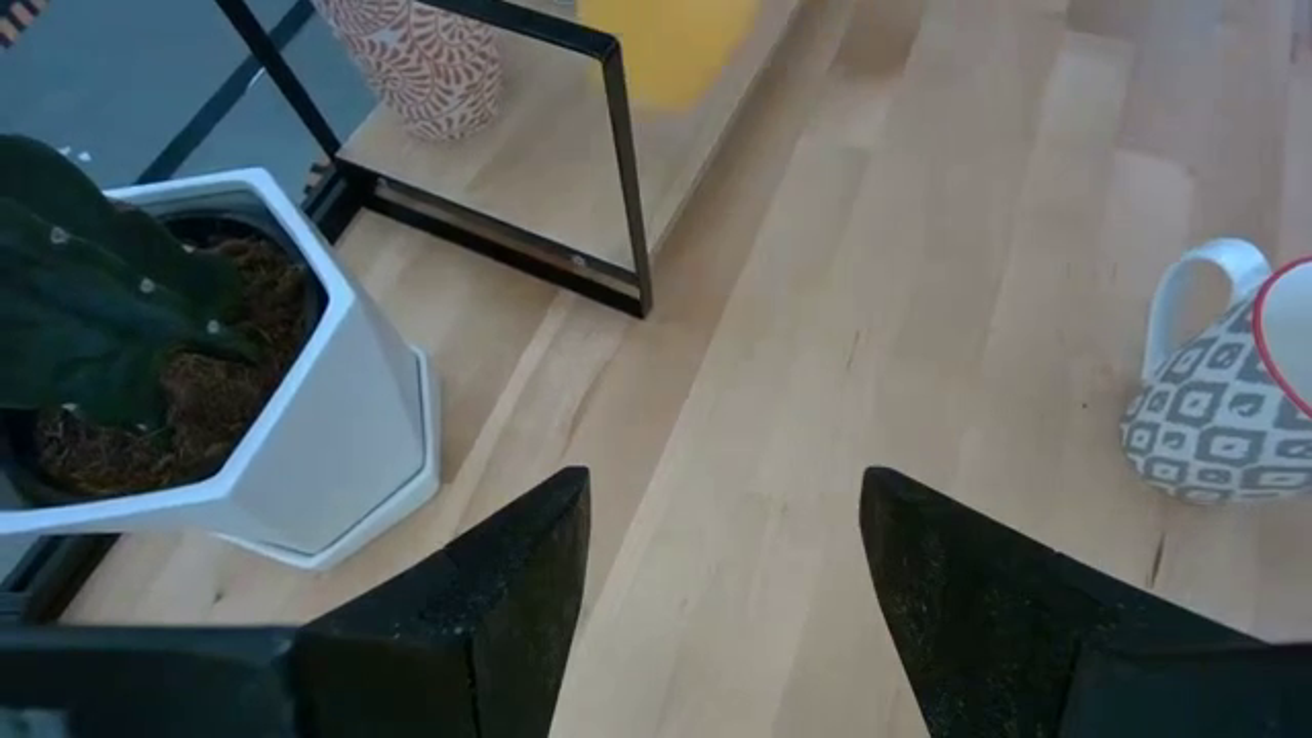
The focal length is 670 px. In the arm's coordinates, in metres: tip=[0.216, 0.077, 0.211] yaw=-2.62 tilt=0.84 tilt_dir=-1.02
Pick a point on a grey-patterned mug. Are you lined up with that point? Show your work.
Grey-patterned mug: pixel (1218, 417)
Going straight down, the gripper lands at: (699, 645)
Offset right in the image ≈ 0.211 m
Offset up in the image ≈ 0.077 m
Image right, in the arm's axes = (cos(yaw), sin(yaw)) = (cos(-2.62), sin(-2.62)) = (-0.867, -0.498)
Image up, in the arm's axes = (-sin(yaw), cos(yaw)) = (0.498, -0.867)
Move = offset right · image right + offset up · image up = 0.211 · (-0.867, -0.498) + 0.077 · (0.498, -0.867) = (-0.145, -0.172) m
Goal = tip + move = (0.216, 0.077) + (-0.145, -0.172) = (0.071, -0.095) m
Distance to move = √((-0.145)² + (-0.172)²) = 0.225 m
Lined up (within 0.02 m)? 0.225 ≥ 0.02, so no
